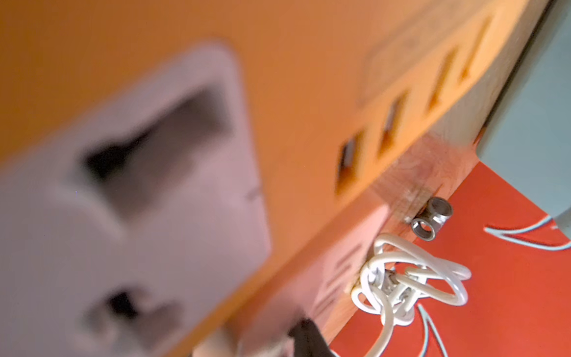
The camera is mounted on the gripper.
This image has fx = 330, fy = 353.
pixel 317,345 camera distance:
3.3 in
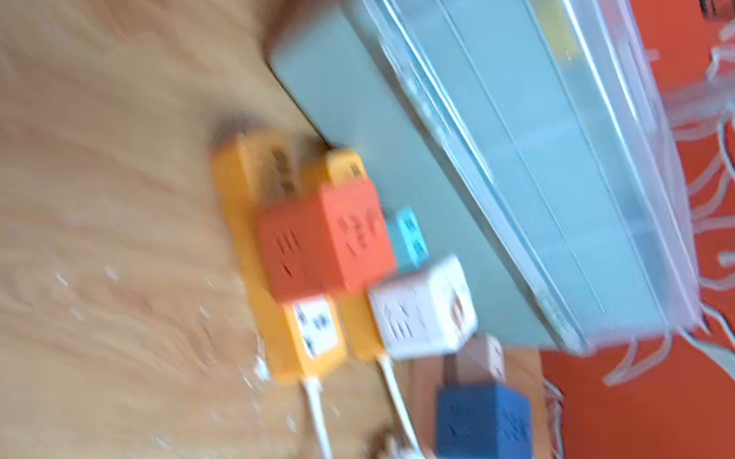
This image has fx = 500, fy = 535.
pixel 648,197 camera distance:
16.2 in
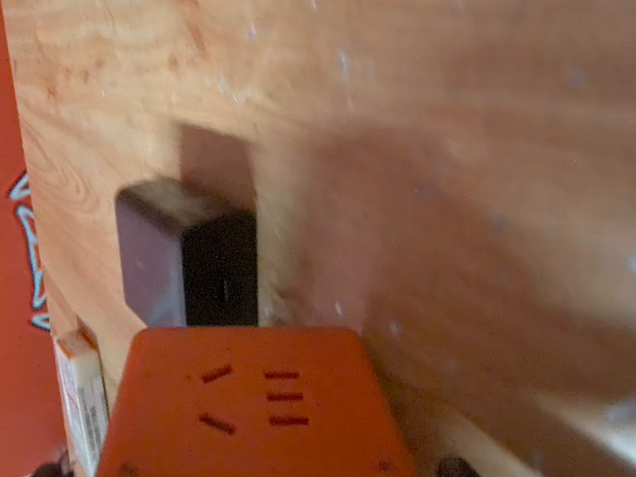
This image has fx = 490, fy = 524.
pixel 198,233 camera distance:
5.6 in
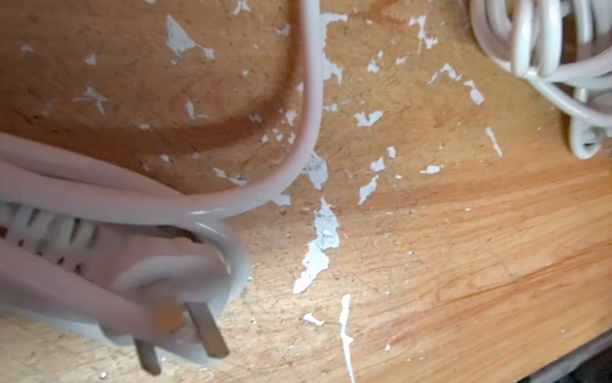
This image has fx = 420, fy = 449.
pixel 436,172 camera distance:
7.8 in
